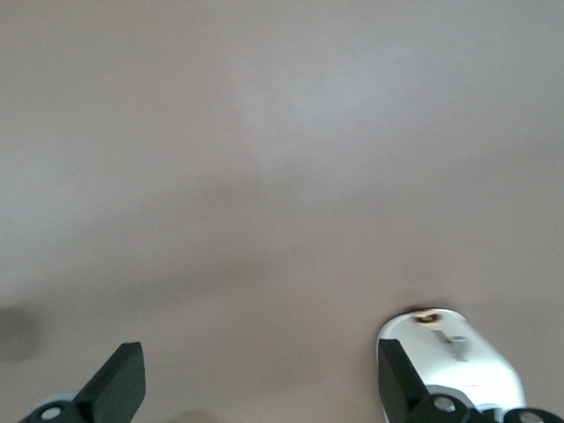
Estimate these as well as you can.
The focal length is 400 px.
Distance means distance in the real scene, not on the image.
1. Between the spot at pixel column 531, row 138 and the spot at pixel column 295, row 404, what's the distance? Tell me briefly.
Looks like 21.4 inches.
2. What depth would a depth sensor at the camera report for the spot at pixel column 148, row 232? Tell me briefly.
Roughly 23.0 inches from the viewpoint.
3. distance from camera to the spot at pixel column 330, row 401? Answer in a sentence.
It's roughly 25.1 inches from the lens.
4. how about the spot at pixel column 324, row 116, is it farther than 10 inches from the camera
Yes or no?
yes
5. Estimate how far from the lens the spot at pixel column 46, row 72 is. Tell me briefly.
Looks like 21.3 inches.
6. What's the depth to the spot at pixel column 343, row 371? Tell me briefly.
Roughly 24.8 inches.
